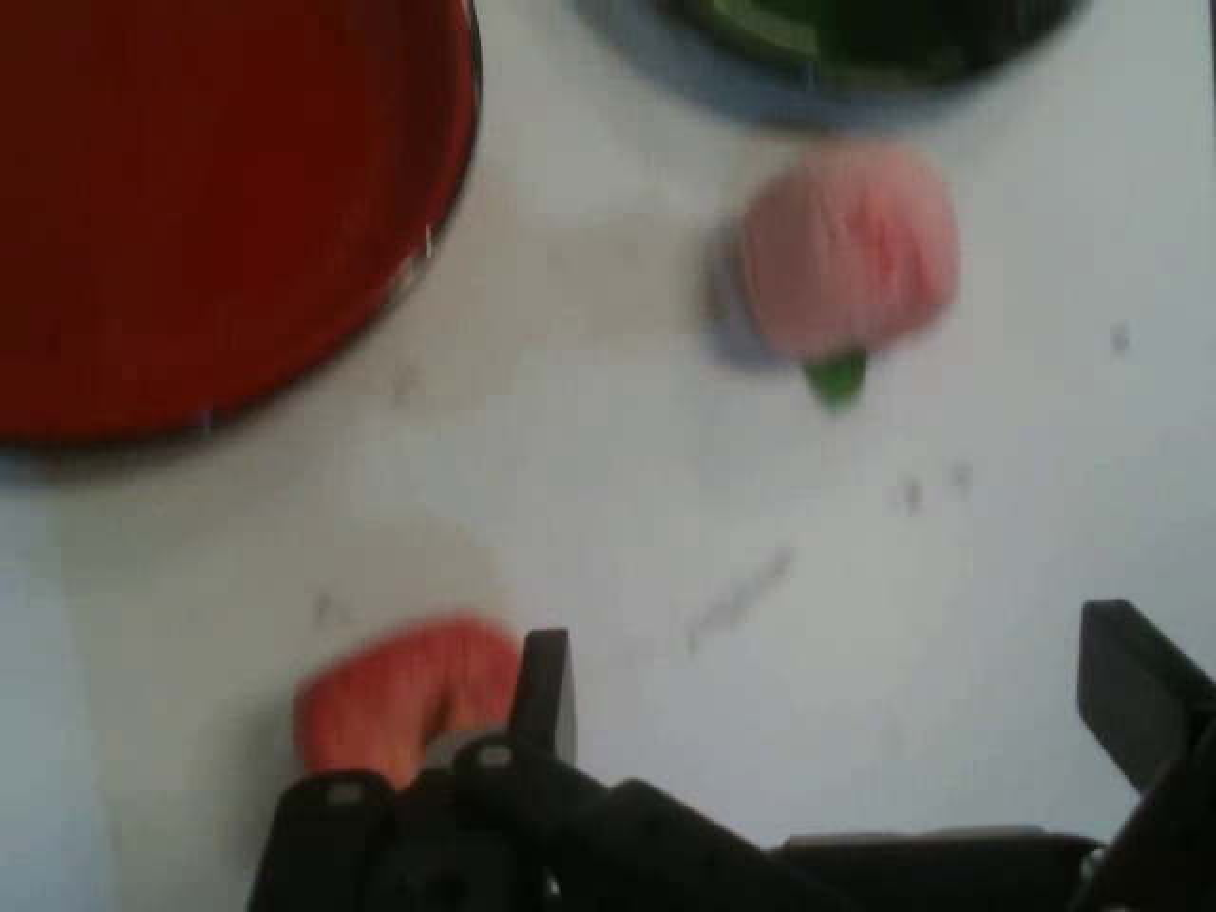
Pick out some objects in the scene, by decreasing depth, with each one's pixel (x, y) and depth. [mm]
1. red plate: [202, 200]; 378 mm
2. pink peach toy: [852, 251]; 364 mm

